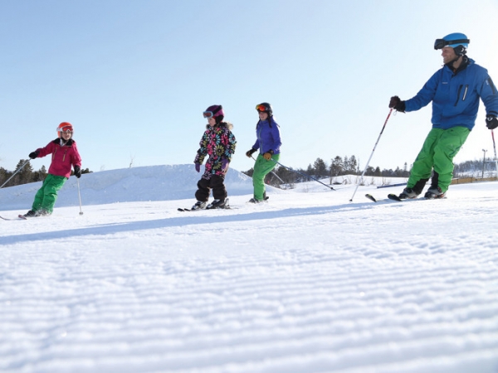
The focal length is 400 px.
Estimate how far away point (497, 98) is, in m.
3.756
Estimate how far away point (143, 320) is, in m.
1.617
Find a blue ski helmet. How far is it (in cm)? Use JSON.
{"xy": [454, 42], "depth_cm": 382.2}
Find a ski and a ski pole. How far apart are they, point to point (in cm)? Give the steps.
Ski: at (208, 207), depth ~ 472.0 cm
Ski pole: at (371, 155), depth ~ 487.1 cm
Gap across the image ~ 204.2 cm
Depth gap = 487.1 - 472.0 = 15.1 cm
Straight-line distance = sqrt(gap across the image**2 + depth gap**2) = sqrt(204.2**2 + 15.1**2) = 204.8 cm
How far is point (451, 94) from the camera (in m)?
3.918
